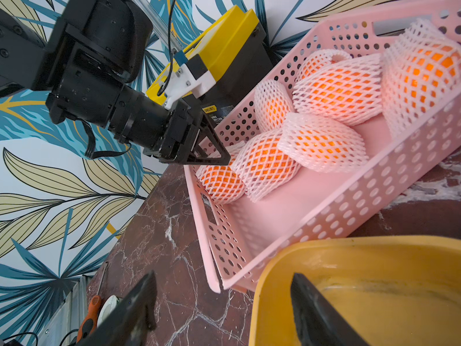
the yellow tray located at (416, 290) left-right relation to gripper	right
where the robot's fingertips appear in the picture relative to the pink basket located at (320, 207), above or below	below
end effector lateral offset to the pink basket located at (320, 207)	right by 8 cm
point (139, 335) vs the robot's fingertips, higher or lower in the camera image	lower
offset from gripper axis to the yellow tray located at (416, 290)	right by 15 cm; down by 6 cm
